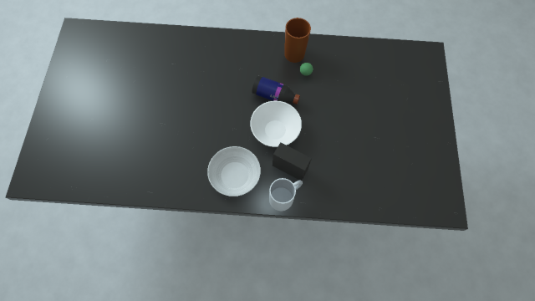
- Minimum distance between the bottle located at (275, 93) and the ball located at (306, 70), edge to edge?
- 0.077 meters.
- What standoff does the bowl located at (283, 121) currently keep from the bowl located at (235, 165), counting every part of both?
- 0.040 meters.
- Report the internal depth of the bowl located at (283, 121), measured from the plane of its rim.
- 0.046 meters.
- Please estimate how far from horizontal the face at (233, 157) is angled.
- 45°.
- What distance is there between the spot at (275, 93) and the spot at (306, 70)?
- 0.142 meters.
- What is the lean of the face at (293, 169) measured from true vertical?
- 1°.
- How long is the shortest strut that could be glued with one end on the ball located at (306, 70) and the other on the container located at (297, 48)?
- 0.026 meters.
